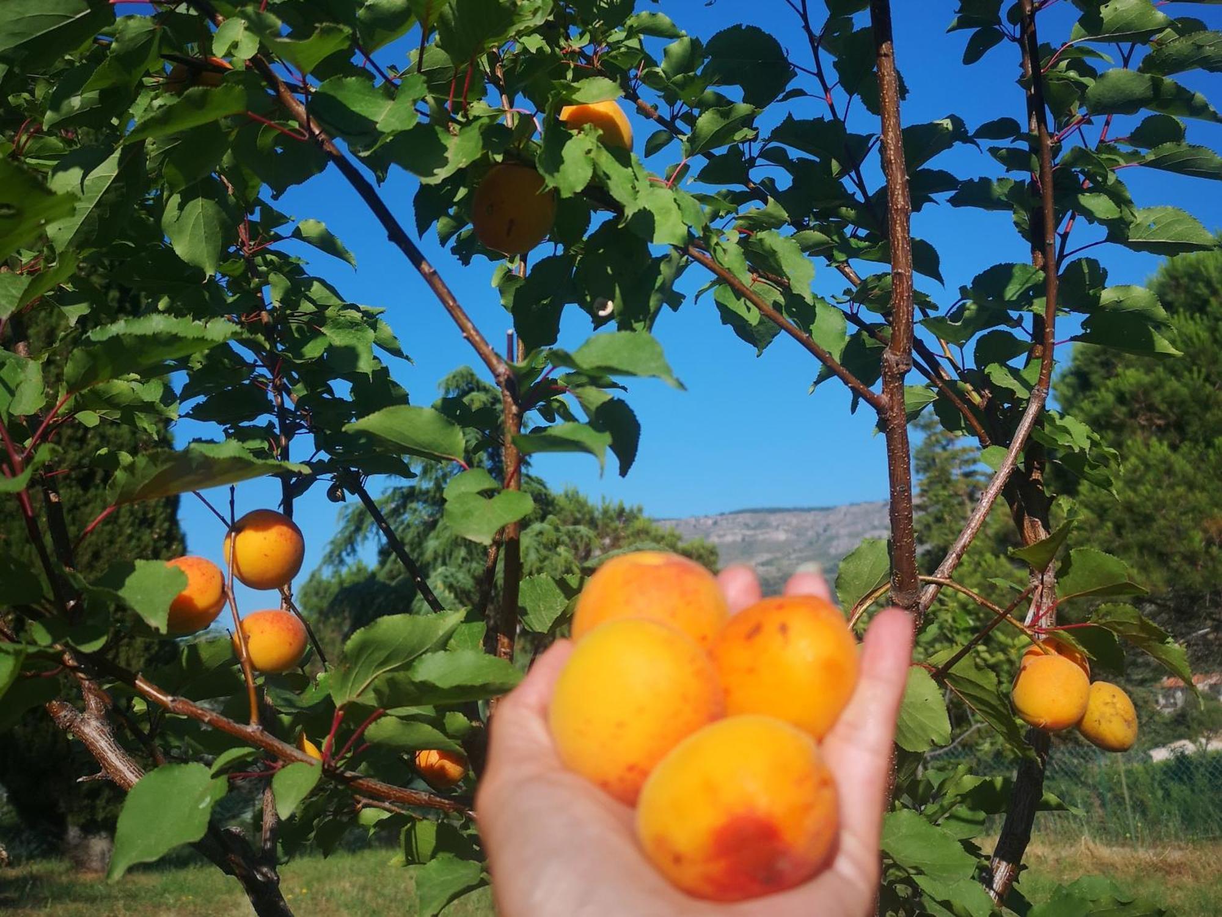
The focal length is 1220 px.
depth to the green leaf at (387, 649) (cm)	53
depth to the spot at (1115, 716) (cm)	77
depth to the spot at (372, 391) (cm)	70
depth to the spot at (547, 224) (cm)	57
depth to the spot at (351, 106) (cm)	50
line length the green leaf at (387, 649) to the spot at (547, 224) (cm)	21
